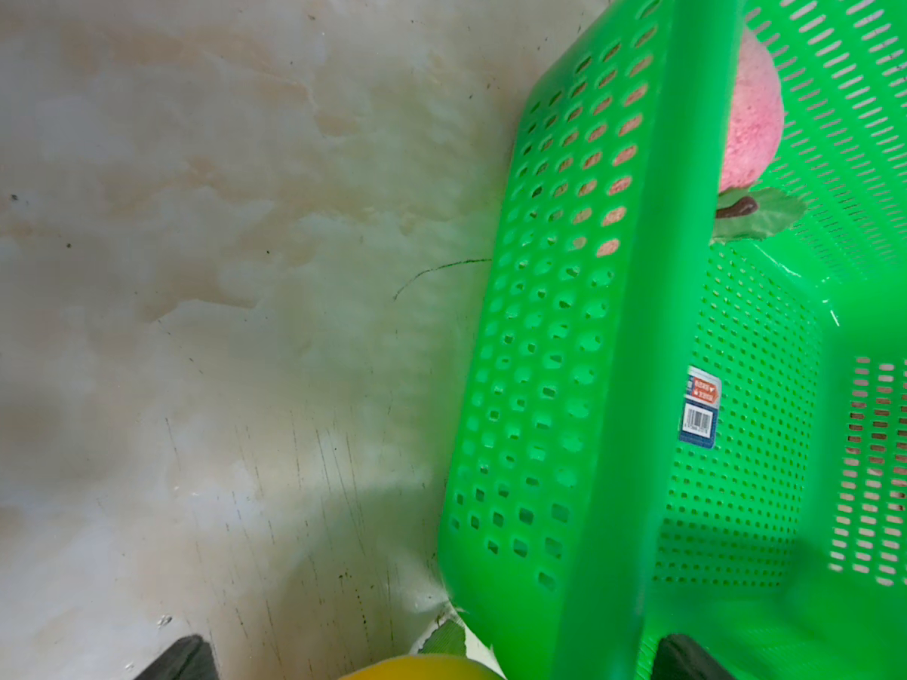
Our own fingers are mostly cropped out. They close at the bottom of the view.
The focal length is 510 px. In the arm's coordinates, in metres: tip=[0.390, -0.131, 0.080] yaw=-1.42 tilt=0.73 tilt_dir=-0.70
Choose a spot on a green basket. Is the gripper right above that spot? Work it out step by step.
Green basket: at (831, 542)
Where the gripper would land: (301, 564)
Offset right in the image ≈ 0.352 m
Offset up in the image ≈ -0.052 m, after correcting for the viewing angle (in raw pixels, the point is above the landing spot)
Image right, in the arm's axes = (cos(yaw), sin(yaw)) = (cos(-1.42), sin(-1.42)) = (0.150, -0.989)
Image up, in the arm's axes = (-sin(yaw), cos(yaw)) = (0.989, 0.150)
Move = offset right × image right + offset up × image up = 0.352 × (0.150, -0.989) + (-0.052) × (0.989, 0.150) = (0.001, -0.356) m
Target = tip + move = (0.390, -0.131) + (0.001, -0.356) = (0.391, -0.487) m
Distance to move = √(0.001² + (-0.356)²) = 0.356 m
Lined up (within 0.02 m)? 0.356 ≥ 0.02, so no
